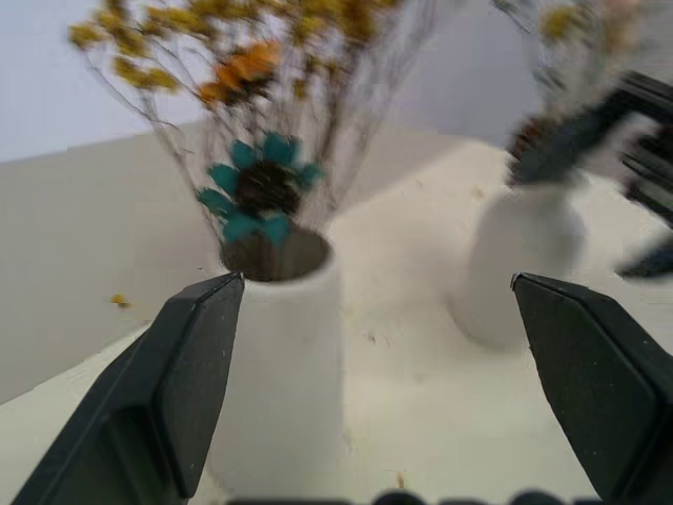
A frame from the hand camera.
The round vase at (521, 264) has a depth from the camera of 28.3 centimetres.
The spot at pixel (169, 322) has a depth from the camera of 7.3 centimetres.
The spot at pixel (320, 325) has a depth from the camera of 18.3 centimetres.
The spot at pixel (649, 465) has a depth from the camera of 6.2 centimetres.
